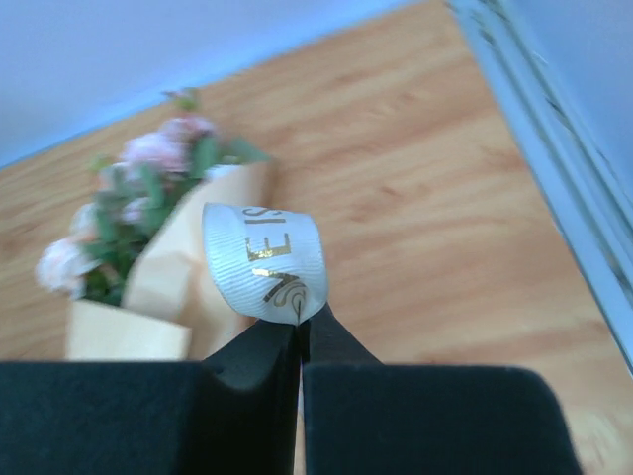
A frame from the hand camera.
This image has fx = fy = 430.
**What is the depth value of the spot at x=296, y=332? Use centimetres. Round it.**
10 centimetres

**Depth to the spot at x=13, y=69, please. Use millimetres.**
572 millimetres

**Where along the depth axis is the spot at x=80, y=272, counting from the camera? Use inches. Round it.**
19 inches

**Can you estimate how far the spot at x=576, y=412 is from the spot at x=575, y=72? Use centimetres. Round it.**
33 centimetres

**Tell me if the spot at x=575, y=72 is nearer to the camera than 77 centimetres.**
Yes

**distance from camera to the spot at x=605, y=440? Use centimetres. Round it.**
32 centimetres

